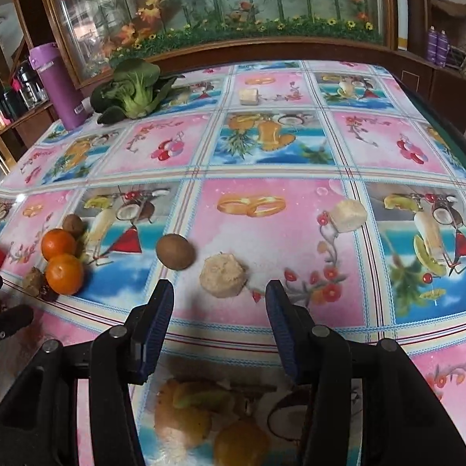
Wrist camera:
the pale round chunk @ (223, 276) width across: 3 centimetres
the round brown fruit @ (73, 225) camera range: 19 centimetres
the pale round chunk @ (223, 276) camera range: 14 centimetres
